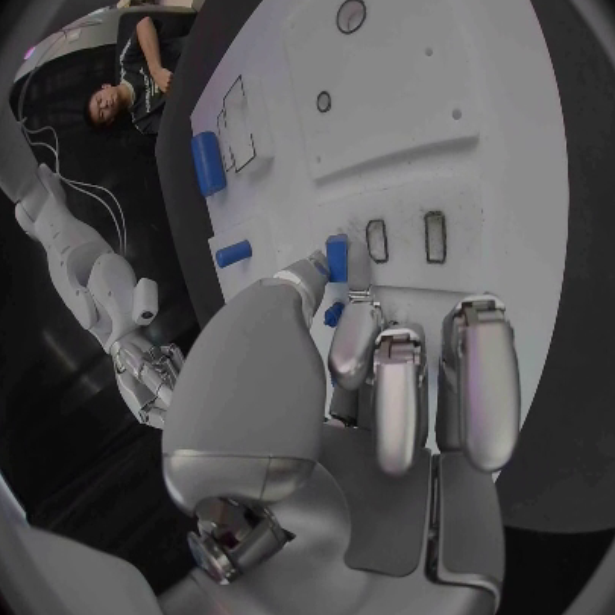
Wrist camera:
Q1. How far does the surface at (x=327, y=172) lie from the point of view of this shot?
Options: 22.4 cm | 13.1 cm
A1. 13.1 cm

Q2. I'd like the distance from the camera to the surface at (x=220, y=102).
Options: 32.8 cm | 55.5 cm | 11.5 cm | 19.4 cm
A2. 19.4 cm

Q3. What's the depth to the surface at (x=339, y=251)?
Options: 3.9 cm | 2.1 cm | 7.1 cm | 13.0 cm
A3. 13.0 cm

Q4. Give the depth of the surface at (x=477, y=132) relative to the camera.
Options: 2.9 cm | 6.3 cm | 4.3 cm
A4. 6.3 cm

Q5. How much is the distance from the surface at (x=207, y=293) to the surface at (x=249, y=154)?
Options: 35.1 cm | 19.1 cm
A5. 35.1 cm

